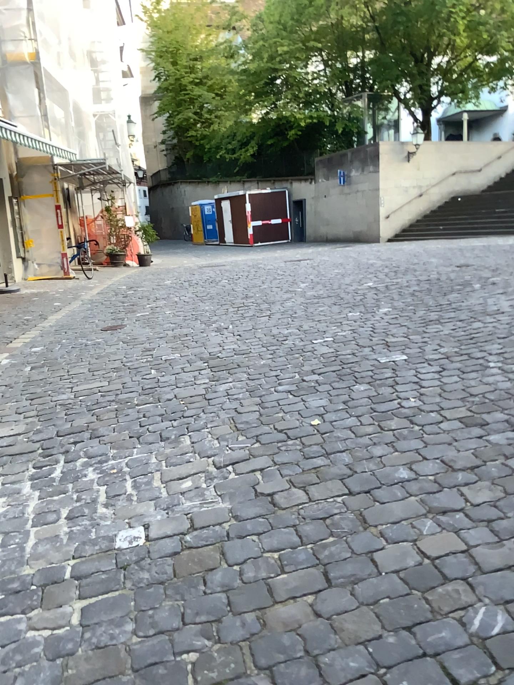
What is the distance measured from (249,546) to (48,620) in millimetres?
743

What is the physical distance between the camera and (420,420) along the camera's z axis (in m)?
3.12

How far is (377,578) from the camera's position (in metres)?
1.92

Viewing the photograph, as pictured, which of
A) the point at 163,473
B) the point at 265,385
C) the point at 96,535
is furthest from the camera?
the point at 265,385

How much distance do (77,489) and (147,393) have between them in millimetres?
1349

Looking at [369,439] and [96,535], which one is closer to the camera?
[96,535]

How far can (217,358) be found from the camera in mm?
4844

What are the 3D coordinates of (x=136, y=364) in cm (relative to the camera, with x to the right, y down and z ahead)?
(-104, 25, 496)

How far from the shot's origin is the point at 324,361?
4.44m

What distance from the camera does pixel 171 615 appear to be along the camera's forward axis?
1881mm

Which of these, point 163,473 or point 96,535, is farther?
point 163,473

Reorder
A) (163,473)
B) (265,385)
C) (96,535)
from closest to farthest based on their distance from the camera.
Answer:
1. (96,535)
2. (163,473)
3. (265,385)

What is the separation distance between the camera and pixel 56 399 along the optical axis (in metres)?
4.28

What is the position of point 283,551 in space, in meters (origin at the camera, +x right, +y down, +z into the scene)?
(0.10, 0.81, 2.13)

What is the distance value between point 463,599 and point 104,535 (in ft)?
4.71

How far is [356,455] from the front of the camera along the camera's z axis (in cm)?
281

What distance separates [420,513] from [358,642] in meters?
0.70

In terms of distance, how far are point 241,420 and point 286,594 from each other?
5.26 feet

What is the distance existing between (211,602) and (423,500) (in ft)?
3.15

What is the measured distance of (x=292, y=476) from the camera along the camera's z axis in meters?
2.68

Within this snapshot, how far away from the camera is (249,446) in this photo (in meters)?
3.07

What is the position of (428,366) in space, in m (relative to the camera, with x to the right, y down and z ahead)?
(1.21, 0.22, 3.98)
